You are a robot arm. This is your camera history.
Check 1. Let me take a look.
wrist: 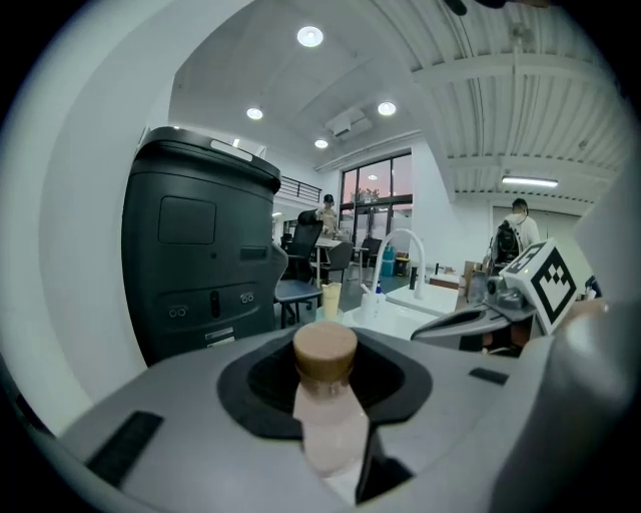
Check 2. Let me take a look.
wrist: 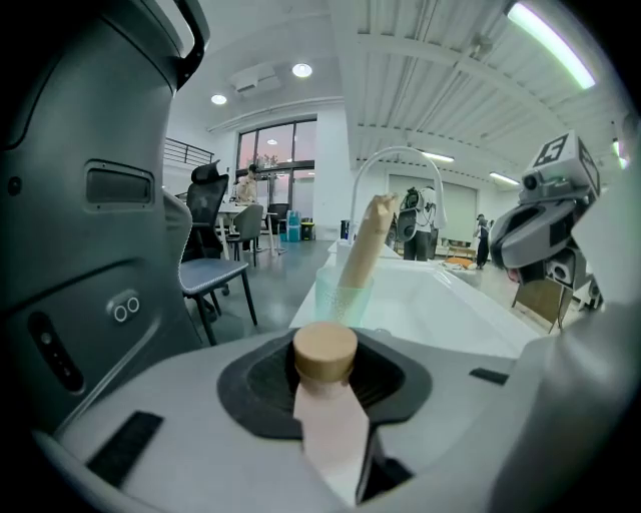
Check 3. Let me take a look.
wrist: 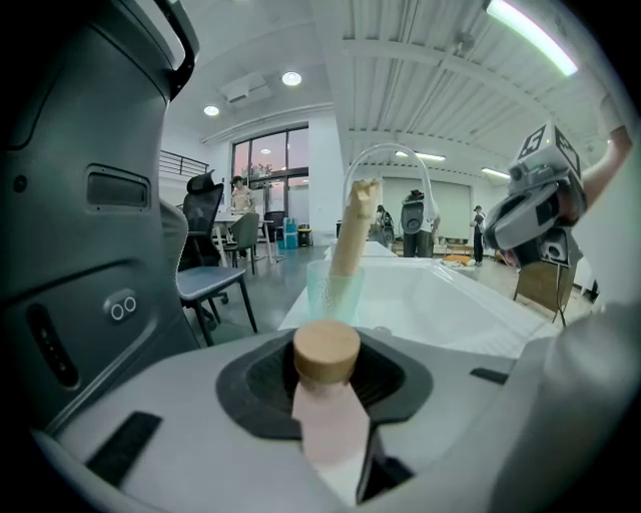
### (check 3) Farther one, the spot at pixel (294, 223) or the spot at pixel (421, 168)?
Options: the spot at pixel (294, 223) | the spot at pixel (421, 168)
the spot at pixel (294, 223)

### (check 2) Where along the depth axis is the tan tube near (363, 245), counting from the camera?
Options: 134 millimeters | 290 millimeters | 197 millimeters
134 millimeters

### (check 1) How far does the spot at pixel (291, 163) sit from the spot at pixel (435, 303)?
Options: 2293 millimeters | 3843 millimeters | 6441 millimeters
6441 millimeters

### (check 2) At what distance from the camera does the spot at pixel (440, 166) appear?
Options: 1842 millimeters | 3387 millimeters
3387 millimeters

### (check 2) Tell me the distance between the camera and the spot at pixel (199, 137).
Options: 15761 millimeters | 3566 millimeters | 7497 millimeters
3566 millimeters

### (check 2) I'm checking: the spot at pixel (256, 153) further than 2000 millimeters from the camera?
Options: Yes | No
Yes

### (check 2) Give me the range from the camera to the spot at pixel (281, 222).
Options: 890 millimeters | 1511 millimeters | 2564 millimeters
2564 millimeters

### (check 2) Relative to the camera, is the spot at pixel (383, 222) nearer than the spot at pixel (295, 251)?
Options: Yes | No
Yes

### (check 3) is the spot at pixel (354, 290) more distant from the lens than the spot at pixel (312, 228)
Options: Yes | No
No

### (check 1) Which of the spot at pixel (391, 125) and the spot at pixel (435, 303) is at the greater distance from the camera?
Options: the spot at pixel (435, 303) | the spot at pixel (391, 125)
the spot at pixel (391, 125)

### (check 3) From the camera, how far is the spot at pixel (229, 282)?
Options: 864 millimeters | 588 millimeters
588 millimeters

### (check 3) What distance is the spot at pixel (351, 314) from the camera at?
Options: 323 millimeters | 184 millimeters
184 millimeters

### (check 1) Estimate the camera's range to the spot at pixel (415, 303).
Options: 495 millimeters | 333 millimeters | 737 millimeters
737 millimeters

